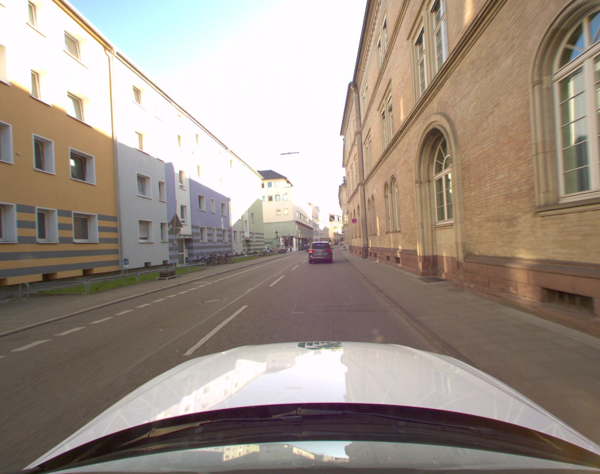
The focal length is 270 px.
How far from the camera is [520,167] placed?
4571 mm

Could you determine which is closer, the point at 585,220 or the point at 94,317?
the point at 585,220

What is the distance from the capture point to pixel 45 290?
34.8ft

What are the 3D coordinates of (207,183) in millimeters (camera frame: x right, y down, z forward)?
(-8382, -4810, 25237)

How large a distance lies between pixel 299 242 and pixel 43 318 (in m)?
56.4

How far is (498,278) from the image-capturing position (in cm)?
523

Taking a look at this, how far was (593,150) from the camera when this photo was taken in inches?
145

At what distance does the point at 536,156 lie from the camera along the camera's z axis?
4234mm

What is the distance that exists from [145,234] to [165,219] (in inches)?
73.2

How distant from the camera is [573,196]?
381 cm

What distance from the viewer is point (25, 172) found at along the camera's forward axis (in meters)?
10.5

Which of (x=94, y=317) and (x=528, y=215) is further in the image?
(x=94, y=317)

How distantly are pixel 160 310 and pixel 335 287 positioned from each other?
511 centimetres

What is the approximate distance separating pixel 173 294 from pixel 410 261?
906cm

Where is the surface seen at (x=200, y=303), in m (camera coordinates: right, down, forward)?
(-2.62, 1.75, 7.30)

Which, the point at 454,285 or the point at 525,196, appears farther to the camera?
the point at 454,285

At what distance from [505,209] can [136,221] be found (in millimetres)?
17454

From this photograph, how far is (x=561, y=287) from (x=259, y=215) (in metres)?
39.2

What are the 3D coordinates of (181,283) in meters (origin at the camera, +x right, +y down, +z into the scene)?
(-5.25, 2.09, 12.37)

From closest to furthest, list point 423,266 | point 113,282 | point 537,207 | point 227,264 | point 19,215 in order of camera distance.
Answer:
1. point 537,207
2. point 423,266
3. point 19,215
4. point 113,282
5. point 227,264

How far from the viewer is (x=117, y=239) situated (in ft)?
48.3

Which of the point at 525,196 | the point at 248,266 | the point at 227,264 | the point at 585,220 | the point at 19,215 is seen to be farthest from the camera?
the point at 227,264

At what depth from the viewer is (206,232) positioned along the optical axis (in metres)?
24.5
